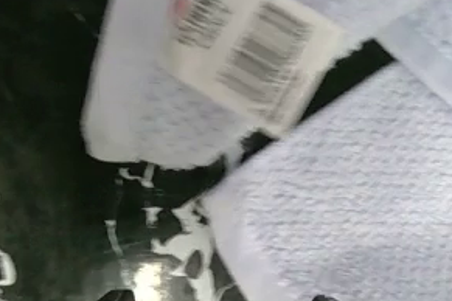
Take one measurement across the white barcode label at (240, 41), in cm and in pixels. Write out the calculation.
Real size ≈ 3.9 cm
Edges: (174, 2), (316, 86)
Apparent size = √((316 − 174)² + (86 − 2)²) = 165 px
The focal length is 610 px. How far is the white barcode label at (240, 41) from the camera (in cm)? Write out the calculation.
Depth = focal length × real size / apparent size = 610 × 3.9 / 165 = 14.4 cm
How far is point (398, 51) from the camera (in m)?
0.190
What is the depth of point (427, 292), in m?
0.208
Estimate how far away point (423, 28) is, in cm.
18.3
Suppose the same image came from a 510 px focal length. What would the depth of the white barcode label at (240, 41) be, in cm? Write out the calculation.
Depth = focal length × real size / apparent size = 510 × 3.9 / 165 = 12.1 cm
